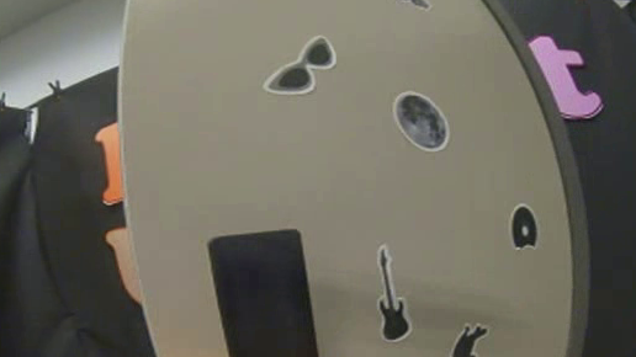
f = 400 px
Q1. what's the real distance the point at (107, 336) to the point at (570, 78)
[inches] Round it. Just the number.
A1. 57

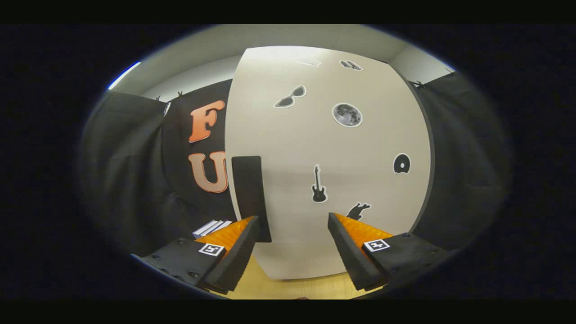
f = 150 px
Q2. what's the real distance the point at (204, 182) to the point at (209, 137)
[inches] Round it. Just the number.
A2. 12

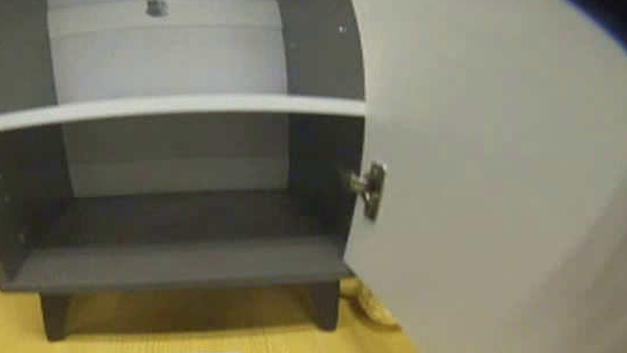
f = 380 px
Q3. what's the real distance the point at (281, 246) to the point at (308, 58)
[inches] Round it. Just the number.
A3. 12

